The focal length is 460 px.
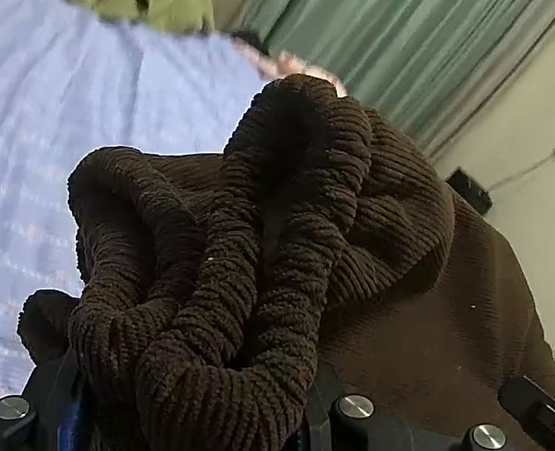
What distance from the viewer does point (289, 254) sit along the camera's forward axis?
9.5 centimetres

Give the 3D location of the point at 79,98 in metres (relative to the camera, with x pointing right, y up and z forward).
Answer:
(-0.310, 0.204, 0.666)

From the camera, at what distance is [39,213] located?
48.0cm

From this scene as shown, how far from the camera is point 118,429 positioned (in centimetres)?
8.7

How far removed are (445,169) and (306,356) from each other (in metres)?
2.942

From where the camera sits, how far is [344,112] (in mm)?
101

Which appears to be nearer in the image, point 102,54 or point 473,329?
point 473,329

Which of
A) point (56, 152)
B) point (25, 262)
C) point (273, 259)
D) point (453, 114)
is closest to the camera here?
point (273, 259)

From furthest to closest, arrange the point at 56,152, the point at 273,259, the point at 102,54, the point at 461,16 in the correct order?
1. the point at 461,16
2. the point at 102,54
3. the point at 56,152
4. the point at 273,259

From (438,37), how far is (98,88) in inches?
79.90

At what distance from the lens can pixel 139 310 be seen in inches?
3.61

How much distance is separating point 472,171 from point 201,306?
290.3 cm

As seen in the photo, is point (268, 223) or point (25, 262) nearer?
point (268, 223)

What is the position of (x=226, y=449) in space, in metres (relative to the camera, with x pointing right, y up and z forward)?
(-0.008, -0.040, 0.076)

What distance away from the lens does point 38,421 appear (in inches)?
2.77

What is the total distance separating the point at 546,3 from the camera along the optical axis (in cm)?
206.8

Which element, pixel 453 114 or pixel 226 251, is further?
pixel 453 114

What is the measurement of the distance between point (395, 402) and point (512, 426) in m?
0.094

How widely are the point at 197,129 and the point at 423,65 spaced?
1872 millimetres

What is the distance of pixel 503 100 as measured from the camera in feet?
8.390

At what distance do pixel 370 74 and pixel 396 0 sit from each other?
0.429 m

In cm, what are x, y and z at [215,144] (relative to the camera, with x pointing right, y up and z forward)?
(-11.5, 15.1, 85.0)

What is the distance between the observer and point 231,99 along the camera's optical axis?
3.467 feet
